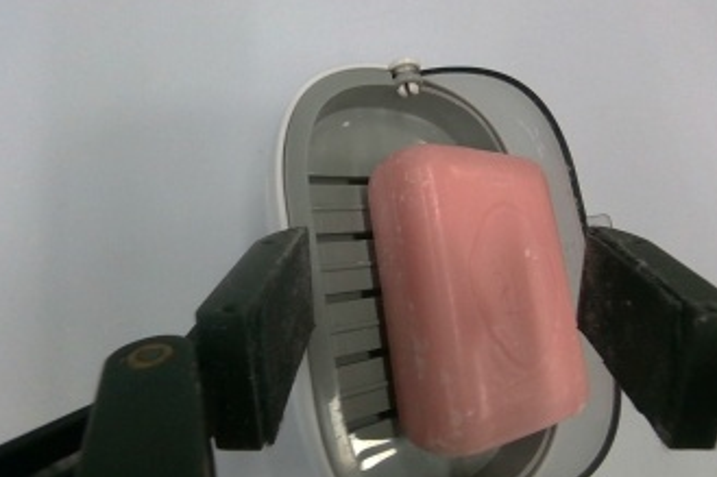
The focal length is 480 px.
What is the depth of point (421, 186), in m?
0.122
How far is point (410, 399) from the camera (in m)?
0.119
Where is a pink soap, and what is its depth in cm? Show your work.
Location: (478, 301)
Edges: (456, 147), (498, 443)
Apparent size = √((498 − 456)² + (443 − 147)²) = 299 px
Actual size ≈ 7.5 cm
Distance = focal length × actual size ÷ apparent size = 480 × 7.5 ÷ 299 = 12.0 cm
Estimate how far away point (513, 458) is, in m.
0.131
